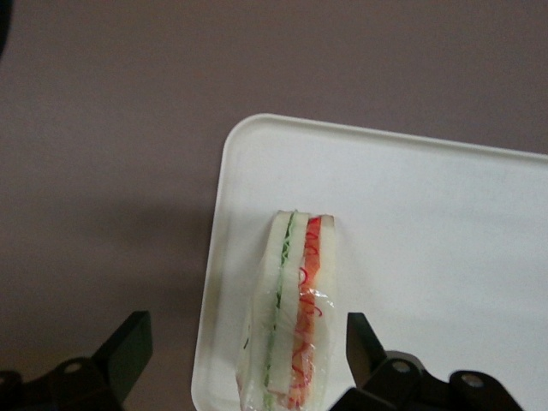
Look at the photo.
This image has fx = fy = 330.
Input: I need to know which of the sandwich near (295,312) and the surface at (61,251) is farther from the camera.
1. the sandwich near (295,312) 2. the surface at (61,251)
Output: 2. the surface at (61,251)
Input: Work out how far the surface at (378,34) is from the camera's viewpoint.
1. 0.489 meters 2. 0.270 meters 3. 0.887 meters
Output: 2. 0.270 meters
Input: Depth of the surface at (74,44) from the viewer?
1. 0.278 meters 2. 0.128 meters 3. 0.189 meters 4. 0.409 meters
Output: 1. 0.278 meters
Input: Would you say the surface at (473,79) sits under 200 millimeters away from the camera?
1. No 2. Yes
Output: 1. No
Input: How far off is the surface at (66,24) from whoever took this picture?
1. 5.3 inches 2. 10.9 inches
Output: 2. 10.9 inches
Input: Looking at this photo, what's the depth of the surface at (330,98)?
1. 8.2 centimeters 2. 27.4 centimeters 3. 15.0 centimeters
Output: 2. 27.4 centimeters
